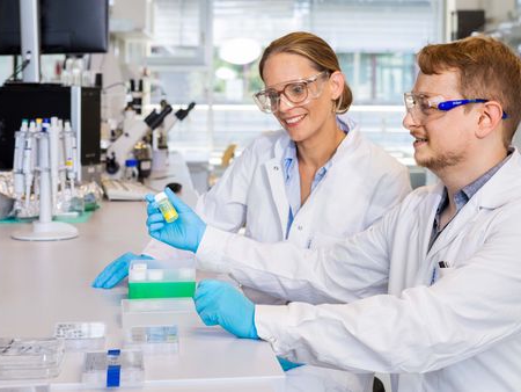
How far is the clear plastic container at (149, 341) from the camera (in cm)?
157.8
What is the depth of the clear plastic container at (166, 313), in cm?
173.6
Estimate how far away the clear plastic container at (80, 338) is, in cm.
159.3
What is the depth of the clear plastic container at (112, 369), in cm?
139.8
